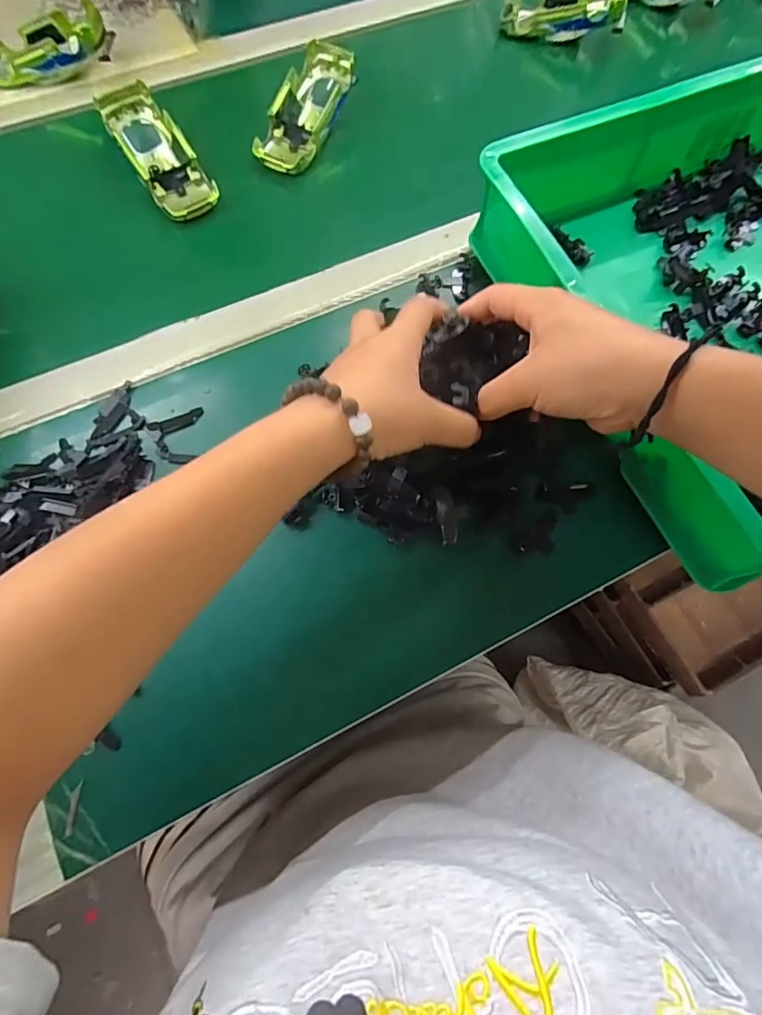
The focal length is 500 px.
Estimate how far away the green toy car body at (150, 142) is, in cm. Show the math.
Endpoints: (117, 89), (201, 216)
Real size ≈ 13.9 cm
Size in pixels = √((201 − 117)² + (216 − 89)²) = 152 px
Depth = focal length × real size / size in pixels = 500 × 13.9 / 152 = 45.7 cm
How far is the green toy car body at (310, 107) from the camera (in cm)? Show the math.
Endpoints: (337, 44), (273, 171)
Real size ≈ 13.7 cm
Size in pixels = √((337 − 273)² + (171 − 44)²) = 142 px
Depth = focal length × real size / size in pixels = 500 × 13.7 / 142 = 48.2 cm
